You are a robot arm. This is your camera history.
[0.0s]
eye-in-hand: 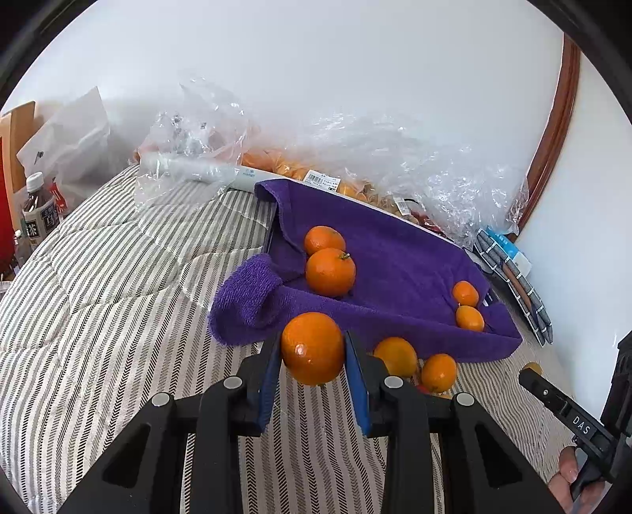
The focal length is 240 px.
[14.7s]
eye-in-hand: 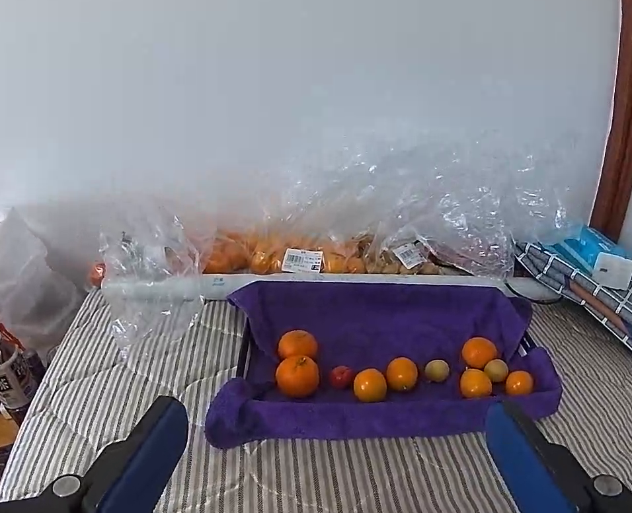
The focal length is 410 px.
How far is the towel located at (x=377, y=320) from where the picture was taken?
Approx. 49.3 centimeters
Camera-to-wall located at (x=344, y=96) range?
Approx. 59.5 centimeters
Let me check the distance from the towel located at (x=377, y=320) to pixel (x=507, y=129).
Approx. 43.0 centimeters
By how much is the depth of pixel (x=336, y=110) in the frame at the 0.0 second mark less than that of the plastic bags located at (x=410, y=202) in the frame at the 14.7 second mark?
22.8 centimeters
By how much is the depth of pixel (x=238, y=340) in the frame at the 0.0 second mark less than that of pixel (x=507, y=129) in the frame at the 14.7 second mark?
49.2 centimeters
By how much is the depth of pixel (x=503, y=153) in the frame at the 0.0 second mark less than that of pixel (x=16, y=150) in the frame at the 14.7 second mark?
17.4 centimeters
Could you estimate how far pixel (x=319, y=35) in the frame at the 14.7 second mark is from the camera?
Approx. 54.9 centimeters
